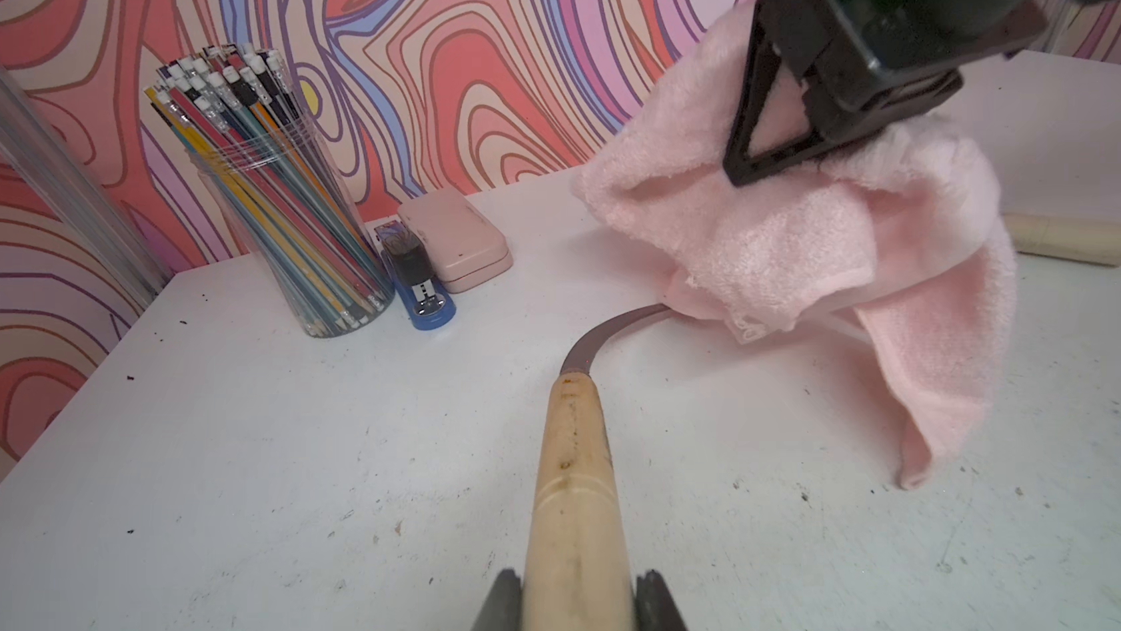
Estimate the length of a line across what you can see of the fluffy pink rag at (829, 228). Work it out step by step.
Physical size ≈ 18.9 cm
Edges: (652, 91), (1000, 361)
Apparent size = √((1000 - 652)² + (361 - 91)²) = 440 px
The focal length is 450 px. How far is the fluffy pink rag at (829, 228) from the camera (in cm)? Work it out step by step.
Distance = focal length · physical size / apparent size = 450 · 18.9 / 440 = 19.3 cm
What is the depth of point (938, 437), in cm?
19.4
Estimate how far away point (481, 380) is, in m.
0.31
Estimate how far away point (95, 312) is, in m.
0.50
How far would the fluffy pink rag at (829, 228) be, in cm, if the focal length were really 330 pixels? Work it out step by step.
Distance = focal length · physical size / apparent size = 330 · 18.9 / 440 = 14.2 cm
